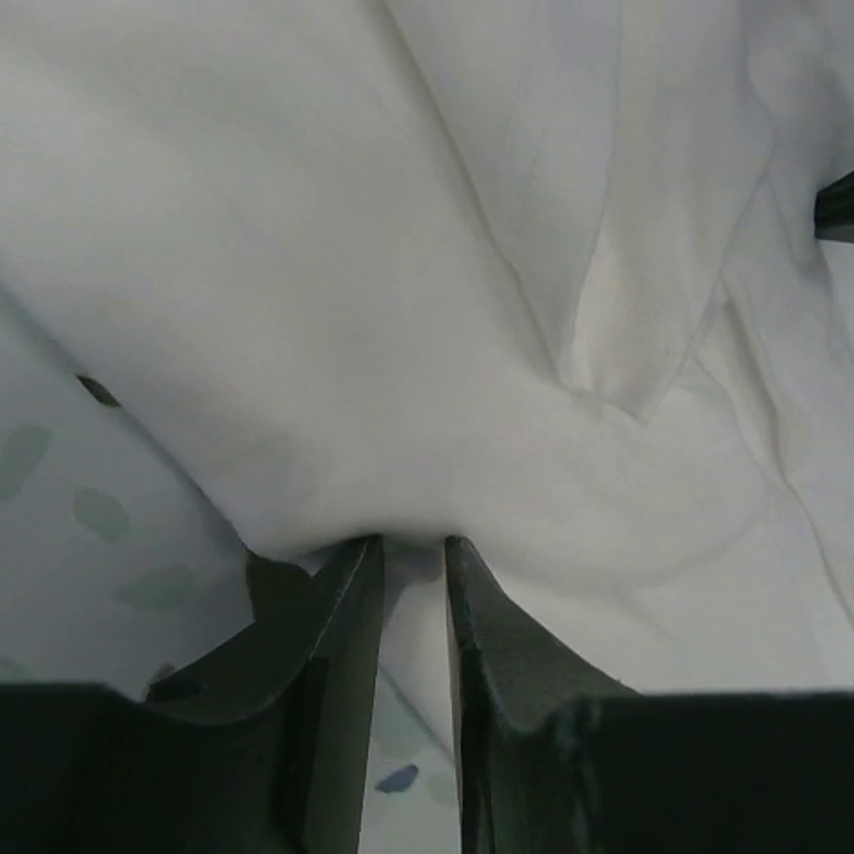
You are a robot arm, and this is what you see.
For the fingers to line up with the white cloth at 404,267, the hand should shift 0.001 metres left.
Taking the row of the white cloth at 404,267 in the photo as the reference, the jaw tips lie below it.
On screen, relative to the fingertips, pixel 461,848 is lower.
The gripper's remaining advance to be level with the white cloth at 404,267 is 0.046 metres.
